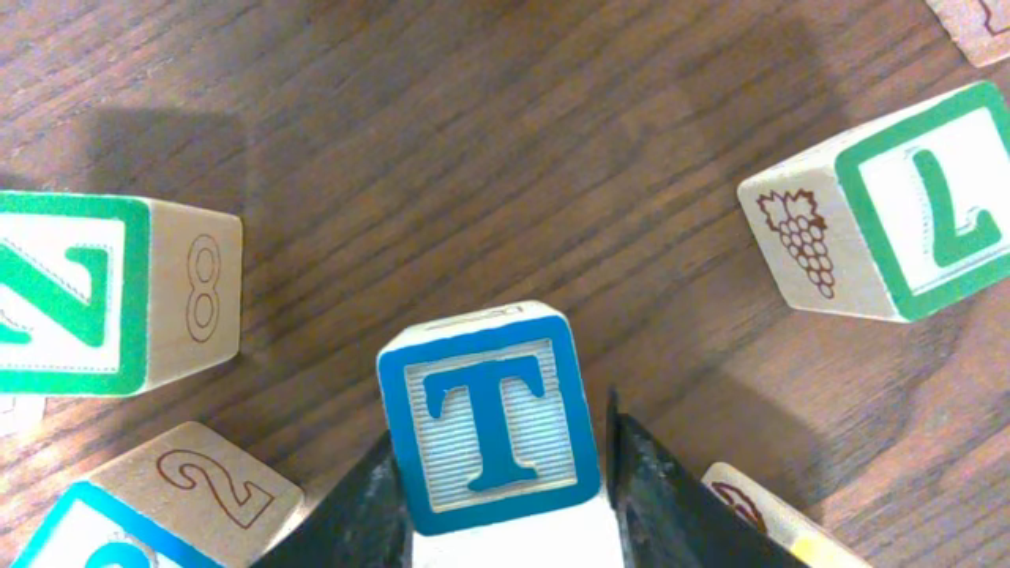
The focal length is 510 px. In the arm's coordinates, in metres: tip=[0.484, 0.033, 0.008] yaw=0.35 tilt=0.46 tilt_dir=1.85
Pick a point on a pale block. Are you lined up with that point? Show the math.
Pale block: pixel (120, 265)
Going straight down, the gripper lands at: (498, 469)
Gap right in the image ≈ -0.057 m
Gap up in the image ≈ 0.036 m
Image right, in the arm's axes = (cos(yaw), sin(yaw)) = (cos(0.35), sin(0.35)) = (0.939, 0.343)
Image up, in the arm's axes = (-sin(yaw), cos(yaw)) = (-0.343, 0.939)
Move = gap right × image right + gap up × image up = -0.057 × (0.939, 0.343) + 0.036 × (-0.343, 0.939) = (-0.066, 0.014) m
New position = tip + move = (0.484, 0.033) + (-0.066, 0.014) = (0.418, 0.047) m
Distance to move = √((-0.066)² + 0.014²) = 0.067 m
Lined up (within 0.02 m)? 0.067 ≥ 0.02, so no
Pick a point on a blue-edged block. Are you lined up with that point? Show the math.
Blue-edged block: pixel (478, 369)
Going straight down, the gripper lands at: (498, 469)
Gap right in the image ≈ -0.004 m
Gap up in the image ≈ 0.021 m
Image right, in the arm's axes = (cos(yaw), sin(yaw)) = (cos(0.35), sin(0.35)) = (0.939, 0.343)
Image up, in the arm's axes = (-sin(yaw), cos(yaw)) = (-0.343, 0.939)
Move = gap right × image right + gap up × image up = -0.004 × (0.939, 0.343) + 0.021 × (-0.343, 0.939) = (-0.011, 0.018) m
New position = tip + move = (0.484, 0.033) + (-0.011, 0.018) = (0.473, 0.051) m
Distance to move = √((-0.011)² + 0.018²) = 0.021 m
Lined up (within 0.02 m)? 0.021 ≥ 0.02, so no
